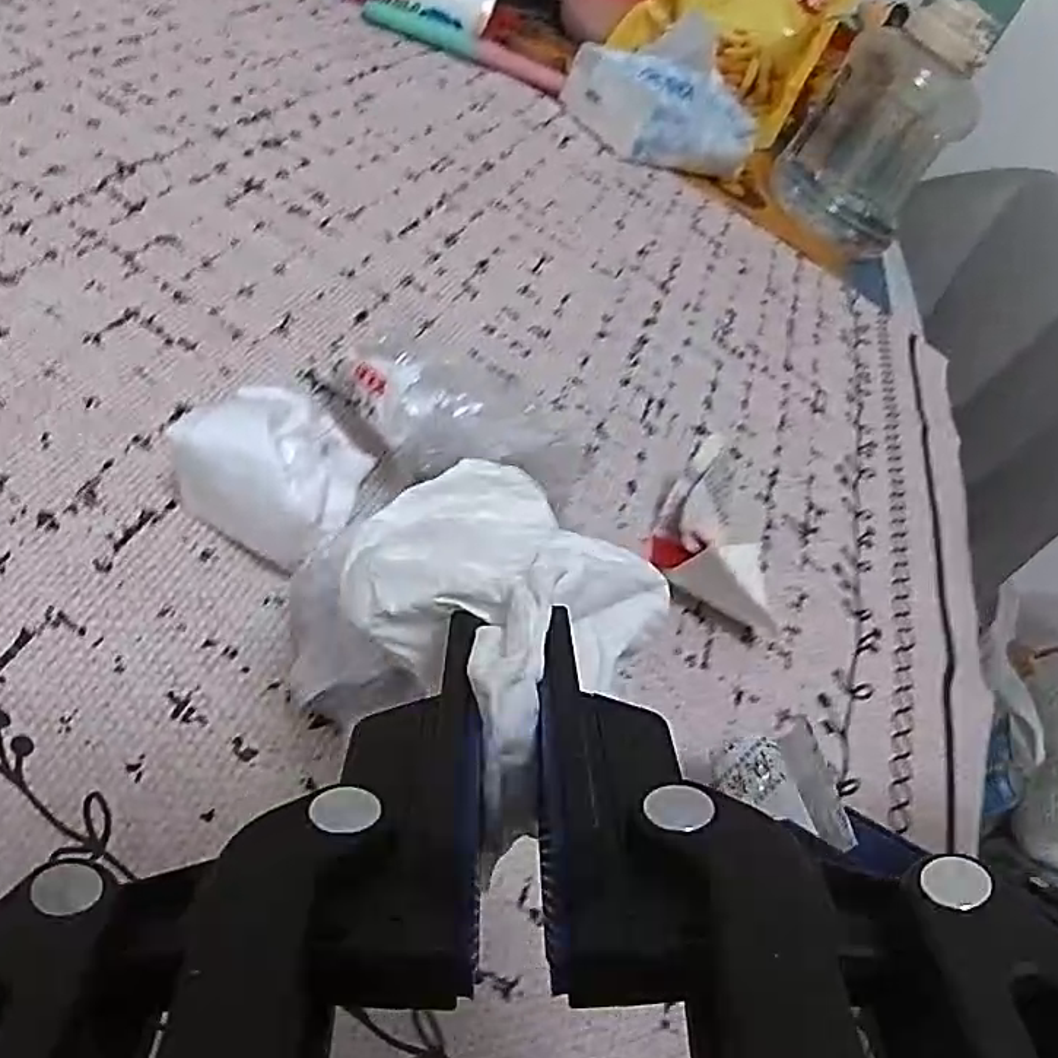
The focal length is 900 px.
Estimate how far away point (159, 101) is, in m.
0.41
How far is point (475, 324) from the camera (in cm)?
37.7
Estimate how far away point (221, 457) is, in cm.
22.9
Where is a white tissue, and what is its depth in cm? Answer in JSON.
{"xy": [269, 467], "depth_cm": 22.7}
